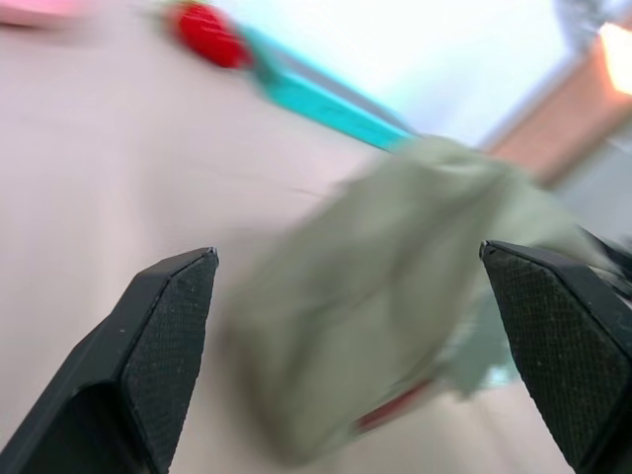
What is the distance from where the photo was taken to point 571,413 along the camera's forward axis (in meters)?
0.068

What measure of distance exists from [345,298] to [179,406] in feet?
0.328

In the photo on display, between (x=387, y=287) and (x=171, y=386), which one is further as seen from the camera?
(x=387, y=287)

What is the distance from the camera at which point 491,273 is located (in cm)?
10.1

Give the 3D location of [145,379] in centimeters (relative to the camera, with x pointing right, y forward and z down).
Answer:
(-2.8, 6.2, 2.3)

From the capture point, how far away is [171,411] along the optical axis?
7.1 cm

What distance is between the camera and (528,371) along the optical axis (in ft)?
0.267

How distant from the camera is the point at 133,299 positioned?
6.9 cm

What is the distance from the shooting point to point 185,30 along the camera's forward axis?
460mm

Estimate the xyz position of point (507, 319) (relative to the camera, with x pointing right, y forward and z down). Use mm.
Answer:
(44, 92, 19)

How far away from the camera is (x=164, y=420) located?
6.8cm

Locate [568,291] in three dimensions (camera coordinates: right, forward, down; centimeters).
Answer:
(4.5, 7.0, 1.0)

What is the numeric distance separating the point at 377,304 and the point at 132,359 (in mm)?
114

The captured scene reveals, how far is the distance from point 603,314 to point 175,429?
0.254 ft

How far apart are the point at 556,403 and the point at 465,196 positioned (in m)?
0.090

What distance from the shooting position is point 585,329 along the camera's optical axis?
0.213 feet

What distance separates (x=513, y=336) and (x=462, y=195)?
73mm

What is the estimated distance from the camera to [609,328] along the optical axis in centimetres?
6.0

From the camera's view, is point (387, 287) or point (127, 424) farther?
point (387, 287)
